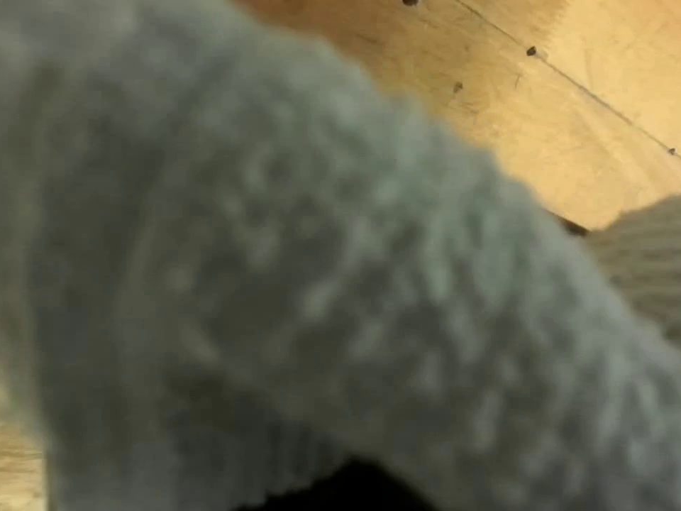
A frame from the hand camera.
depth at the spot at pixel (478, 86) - 26.0 cm
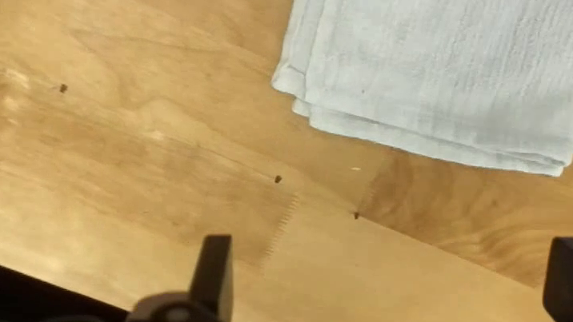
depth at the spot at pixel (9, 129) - 40.8 cm
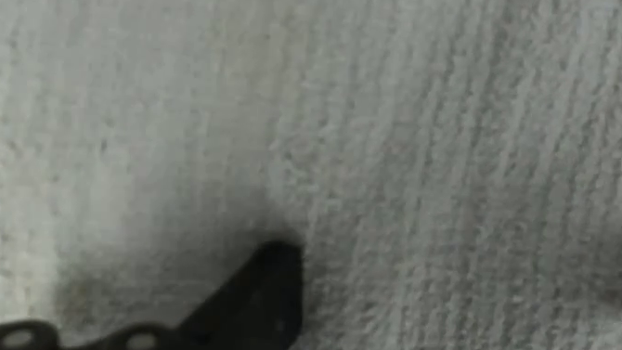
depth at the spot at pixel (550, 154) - 14.1 cm
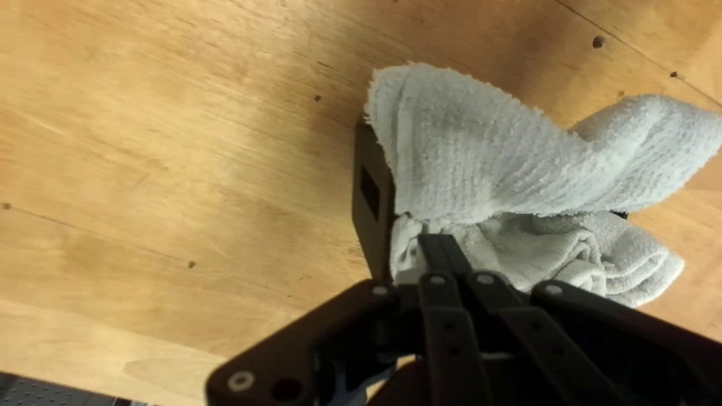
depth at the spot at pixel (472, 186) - 18.4 cm
